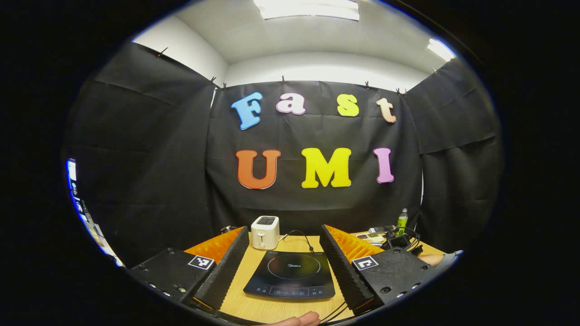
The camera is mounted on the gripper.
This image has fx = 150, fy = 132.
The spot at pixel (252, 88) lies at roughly 0.988 m from the camera.
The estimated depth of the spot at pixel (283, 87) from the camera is 0.975 m.
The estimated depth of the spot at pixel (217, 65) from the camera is 1.233 m.
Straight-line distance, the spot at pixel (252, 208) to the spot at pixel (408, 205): 1.101 m.
